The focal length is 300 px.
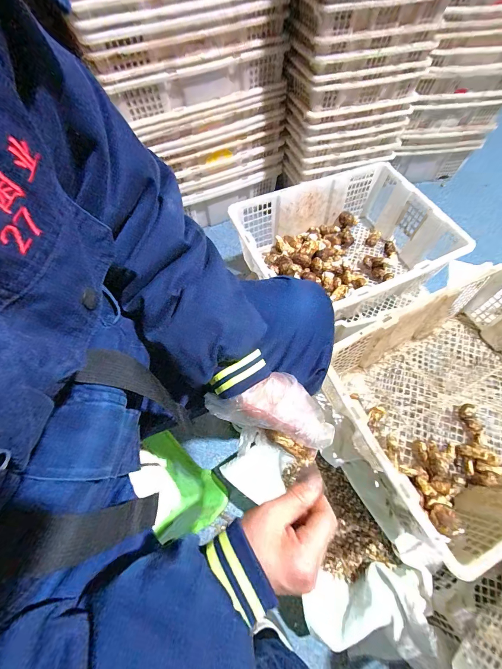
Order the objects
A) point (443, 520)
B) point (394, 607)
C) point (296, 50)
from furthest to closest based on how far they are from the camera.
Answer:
point (296, 50)
point (394, 607)
point (443, 520)

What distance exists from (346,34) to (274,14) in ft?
0.613

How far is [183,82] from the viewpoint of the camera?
69.4 centimetres

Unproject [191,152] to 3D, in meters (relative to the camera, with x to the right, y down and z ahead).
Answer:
(-0.166, -0.536, 0.836)

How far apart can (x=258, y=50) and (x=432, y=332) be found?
0.837 m

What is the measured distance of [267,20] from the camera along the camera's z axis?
2.203ft

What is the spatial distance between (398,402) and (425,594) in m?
0.313

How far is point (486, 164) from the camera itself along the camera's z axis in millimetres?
1099

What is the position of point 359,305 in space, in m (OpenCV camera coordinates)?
(0.279, -0.080, 0.724)

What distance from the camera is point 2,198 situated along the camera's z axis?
0.471 feet

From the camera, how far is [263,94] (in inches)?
31.73

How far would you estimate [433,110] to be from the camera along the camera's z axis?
900 mm

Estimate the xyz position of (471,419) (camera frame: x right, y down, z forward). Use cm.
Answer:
(43.5, 16.1, 56.4)

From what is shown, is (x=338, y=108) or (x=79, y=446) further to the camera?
(x=338, y=108)

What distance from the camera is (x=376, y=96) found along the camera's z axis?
2.475 feet

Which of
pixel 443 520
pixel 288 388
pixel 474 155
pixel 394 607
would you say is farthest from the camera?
pixel 474 155

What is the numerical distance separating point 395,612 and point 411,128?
1313 millimetres

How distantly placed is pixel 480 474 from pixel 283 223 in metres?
0.697

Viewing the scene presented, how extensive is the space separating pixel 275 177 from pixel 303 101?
0.257 m

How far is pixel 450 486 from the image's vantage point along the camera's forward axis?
0.532m

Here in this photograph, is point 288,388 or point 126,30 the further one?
point 126,30

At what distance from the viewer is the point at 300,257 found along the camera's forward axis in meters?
0.720

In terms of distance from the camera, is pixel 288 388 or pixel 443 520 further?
pixel 443 520
